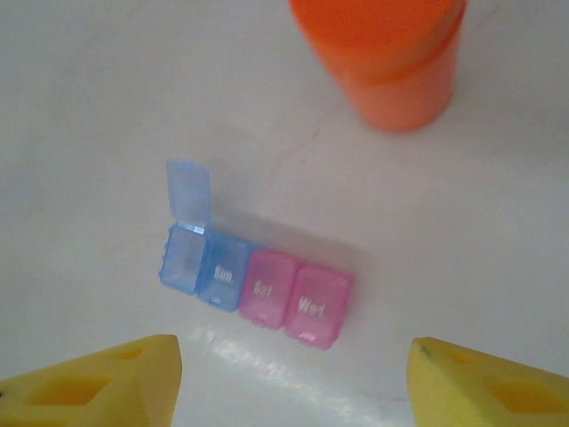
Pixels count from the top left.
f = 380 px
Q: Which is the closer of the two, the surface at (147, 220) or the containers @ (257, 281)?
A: the containers @ (257, 281)
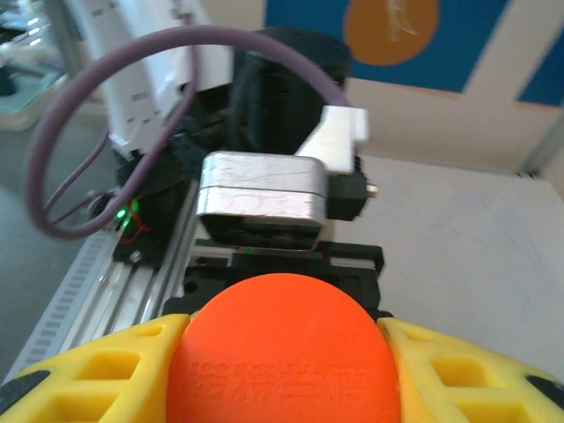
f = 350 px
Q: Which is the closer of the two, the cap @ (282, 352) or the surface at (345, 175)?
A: the cap @ (282, 352)
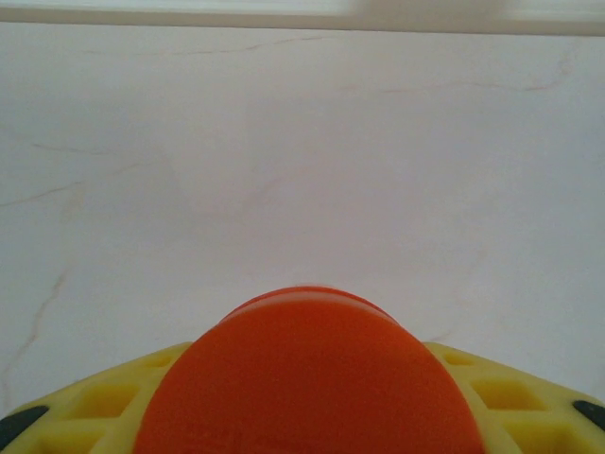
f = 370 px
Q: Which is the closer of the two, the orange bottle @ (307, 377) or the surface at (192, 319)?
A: the orange bottle @ (307, 377)
